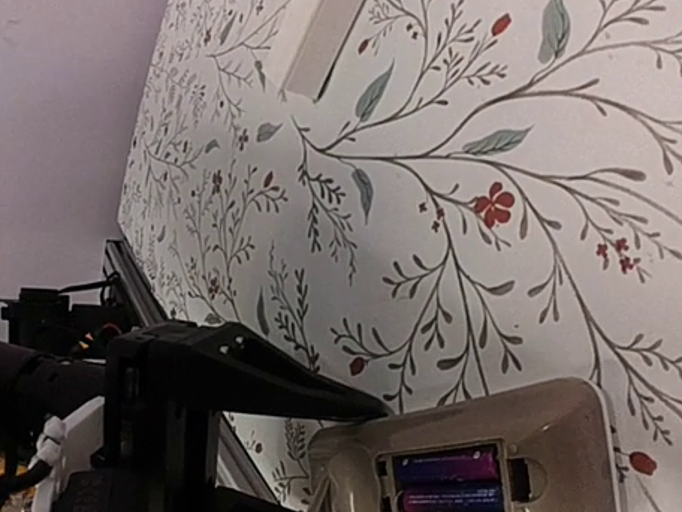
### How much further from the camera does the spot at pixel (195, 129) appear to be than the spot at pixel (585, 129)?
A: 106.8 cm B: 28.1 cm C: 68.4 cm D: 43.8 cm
B

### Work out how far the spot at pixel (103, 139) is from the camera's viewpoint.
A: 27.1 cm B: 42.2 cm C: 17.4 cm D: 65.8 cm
D

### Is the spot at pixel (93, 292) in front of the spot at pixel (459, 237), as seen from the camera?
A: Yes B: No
B

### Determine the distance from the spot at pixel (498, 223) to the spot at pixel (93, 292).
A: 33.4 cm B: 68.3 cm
B

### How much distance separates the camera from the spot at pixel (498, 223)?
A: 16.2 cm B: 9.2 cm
A

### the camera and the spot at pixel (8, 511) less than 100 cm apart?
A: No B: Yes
B

